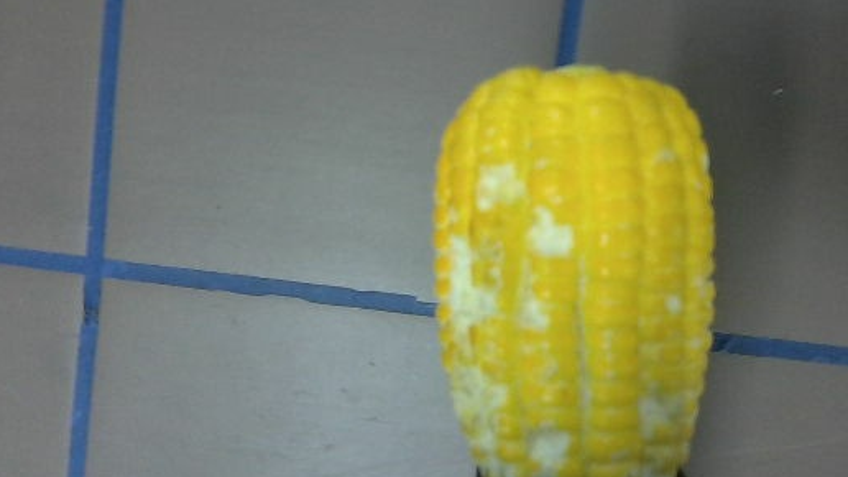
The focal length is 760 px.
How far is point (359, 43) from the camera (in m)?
0.40
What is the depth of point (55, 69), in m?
0.40
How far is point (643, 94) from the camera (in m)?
0.12
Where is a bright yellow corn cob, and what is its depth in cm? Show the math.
Position in the image: (574, 221)
Endpoints: (441, 328), (707, 328)
Size in pixels = 707 - 441 = 266 px
Actual size: about 4.2 cm
Depth = focal length * actual size / size in pixels = 760 * 4.2 / 266 = 12.0 cm
